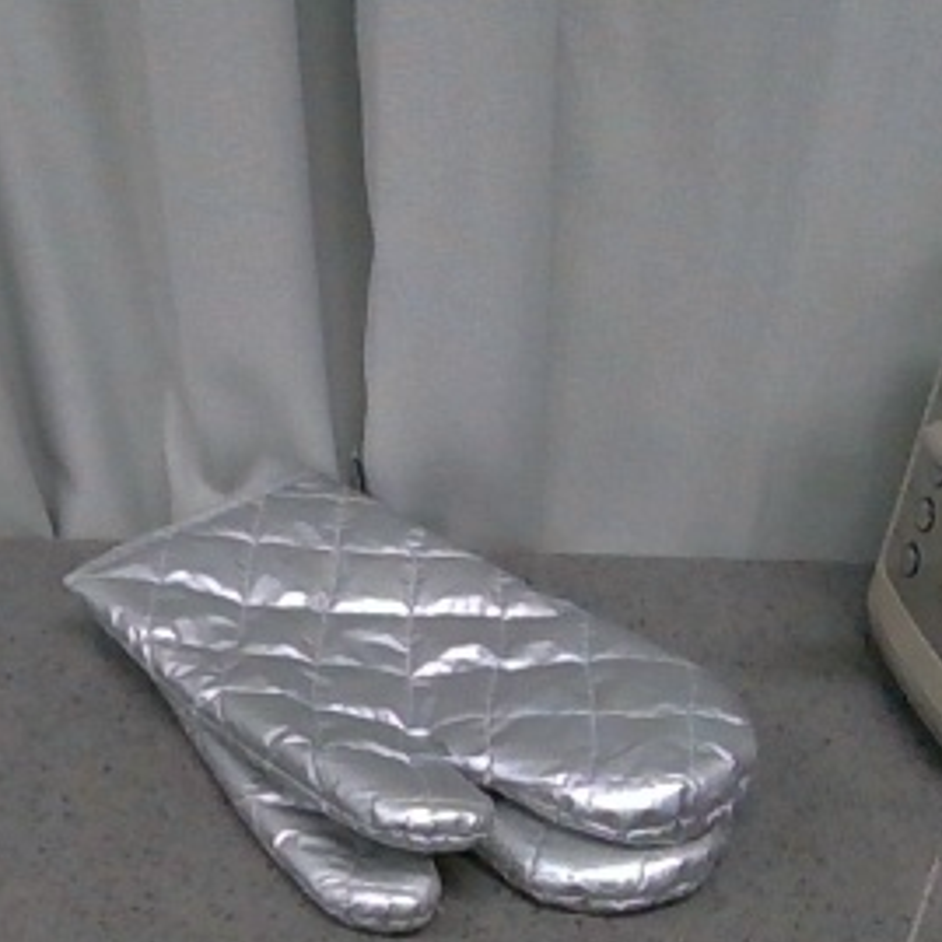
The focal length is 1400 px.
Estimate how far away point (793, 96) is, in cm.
56.3
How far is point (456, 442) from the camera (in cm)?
65.0
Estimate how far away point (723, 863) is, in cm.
51.5
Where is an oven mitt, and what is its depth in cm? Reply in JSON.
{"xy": [383, 681], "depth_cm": 55.2}
